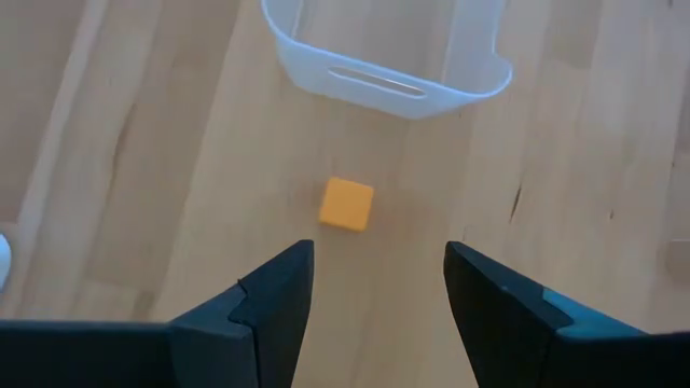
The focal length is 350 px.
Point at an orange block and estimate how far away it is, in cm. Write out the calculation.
Position in the image: (346, 206)
Endpoints: (323, 198), (369, 210)
Size in pixels = √((369 − 323)² + (210 − 198)²) = 48 px
Physical size ≈ 3.0 cm
Distance = focal length × physical size / size in pixels = 350 × 3.0 / 48 = 21.9 cm
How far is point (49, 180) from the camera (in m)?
0.22
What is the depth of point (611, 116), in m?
0.29
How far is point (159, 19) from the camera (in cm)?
23.8
